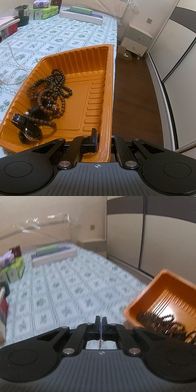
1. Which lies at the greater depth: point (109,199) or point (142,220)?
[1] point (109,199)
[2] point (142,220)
[1] point (109,199)
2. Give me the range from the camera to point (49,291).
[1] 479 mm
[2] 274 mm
[1] 479 mm
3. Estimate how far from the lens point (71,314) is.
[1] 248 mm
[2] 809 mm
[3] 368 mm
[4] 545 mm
[3] 368 mm
